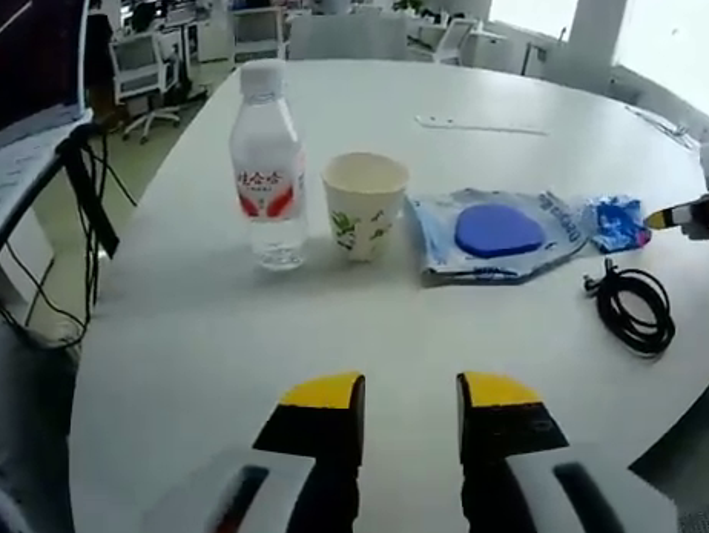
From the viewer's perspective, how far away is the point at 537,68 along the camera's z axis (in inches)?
93.83

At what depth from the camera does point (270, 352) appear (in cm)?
23.4

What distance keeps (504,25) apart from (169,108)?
13.002 feet

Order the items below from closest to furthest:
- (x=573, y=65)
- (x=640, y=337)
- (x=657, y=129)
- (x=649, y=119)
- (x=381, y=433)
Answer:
1. (x=381, y=433)
2. (x=640, y=337)
3. (x=657, y=129)
4. (x=649, y=119)
5. (x=573, y=65)

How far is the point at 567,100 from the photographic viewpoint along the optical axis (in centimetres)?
82.8

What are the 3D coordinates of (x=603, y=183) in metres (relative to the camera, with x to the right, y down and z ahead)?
(0.431, -0.138, 0.429)

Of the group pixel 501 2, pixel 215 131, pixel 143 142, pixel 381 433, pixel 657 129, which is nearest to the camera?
pixel 381 433

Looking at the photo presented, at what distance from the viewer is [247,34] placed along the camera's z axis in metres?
2.014

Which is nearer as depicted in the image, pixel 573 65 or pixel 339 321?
pixel 339 321

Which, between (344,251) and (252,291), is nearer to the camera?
(252,291)

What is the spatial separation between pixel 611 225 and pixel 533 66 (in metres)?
3.167

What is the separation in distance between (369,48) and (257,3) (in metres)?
1.939

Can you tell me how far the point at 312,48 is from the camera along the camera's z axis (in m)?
0.974

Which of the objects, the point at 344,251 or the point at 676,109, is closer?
the point at 344,251

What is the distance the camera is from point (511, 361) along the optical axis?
0.736 feet

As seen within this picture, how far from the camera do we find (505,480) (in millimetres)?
55

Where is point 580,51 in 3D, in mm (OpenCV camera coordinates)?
(2040, -1999, 1964)

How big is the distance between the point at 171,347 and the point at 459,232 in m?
0.289

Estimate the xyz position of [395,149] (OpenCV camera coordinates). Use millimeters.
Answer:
(57, -172, 456)

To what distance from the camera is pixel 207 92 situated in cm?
288.3

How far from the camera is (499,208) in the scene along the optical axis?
34.1cm

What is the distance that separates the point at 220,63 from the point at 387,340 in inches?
208.12

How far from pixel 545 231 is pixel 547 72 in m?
1.655
